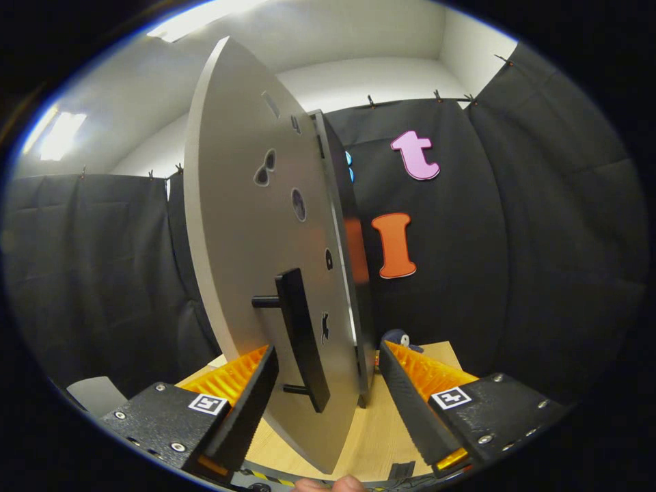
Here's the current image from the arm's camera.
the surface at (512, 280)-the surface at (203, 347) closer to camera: surface at (512, 280)
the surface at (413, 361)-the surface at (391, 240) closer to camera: surface at (413, 361)
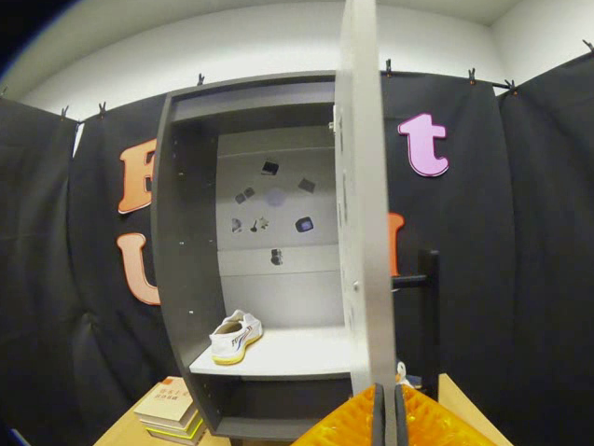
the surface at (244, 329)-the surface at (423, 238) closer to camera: surface at (244, 329)
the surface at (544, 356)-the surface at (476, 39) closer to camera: surface at (544, 356)
